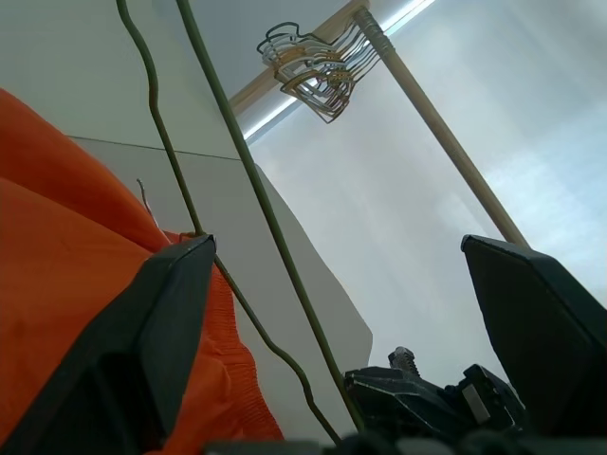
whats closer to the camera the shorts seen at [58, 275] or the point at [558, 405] the point at [558, 405]
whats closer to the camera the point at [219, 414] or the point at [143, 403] the point at [143, 403]
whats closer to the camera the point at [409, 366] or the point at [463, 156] the point at [409, 366]
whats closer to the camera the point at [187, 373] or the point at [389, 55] the point at [187, 373]
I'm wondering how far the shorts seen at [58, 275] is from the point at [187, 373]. approx. 13.2 centimeters
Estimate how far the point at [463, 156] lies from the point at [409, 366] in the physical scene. approx. 55.5 centimeters
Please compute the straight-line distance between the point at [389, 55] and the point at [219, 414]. approx. 62.9 centimeters
